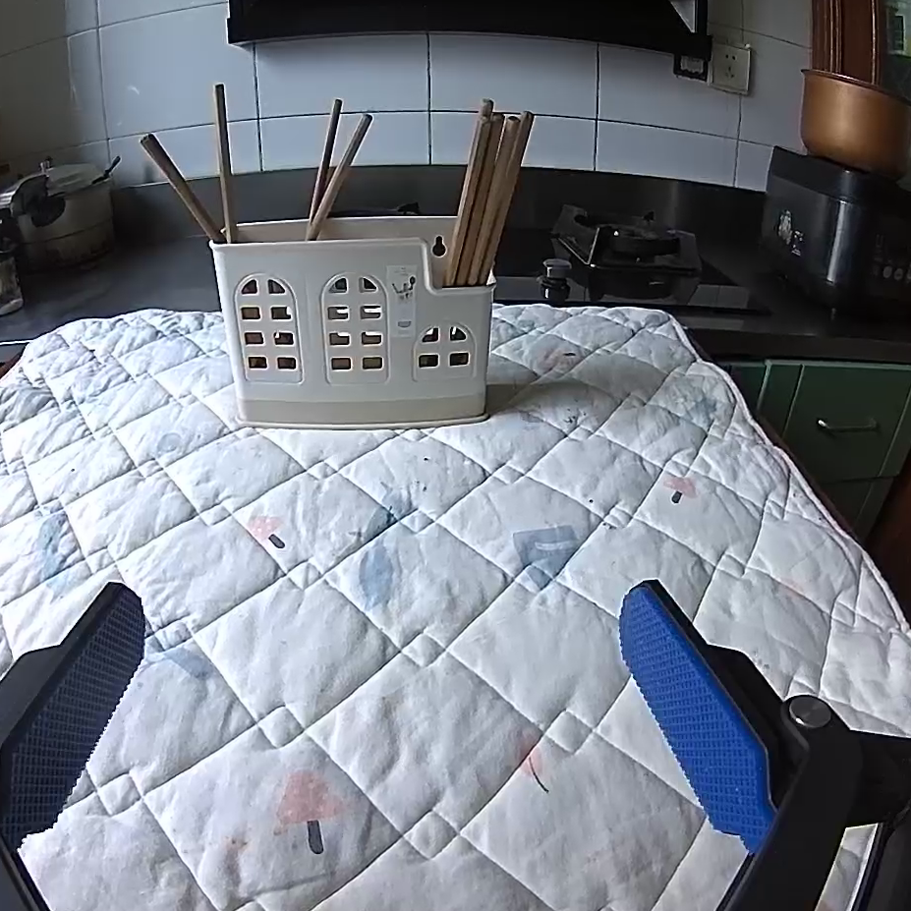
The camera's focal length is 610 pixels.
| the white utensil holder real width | 19 cm |
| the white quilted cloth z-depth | 21 cm |
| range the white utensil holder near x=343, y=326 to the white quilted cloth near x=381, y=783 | 29 cm |
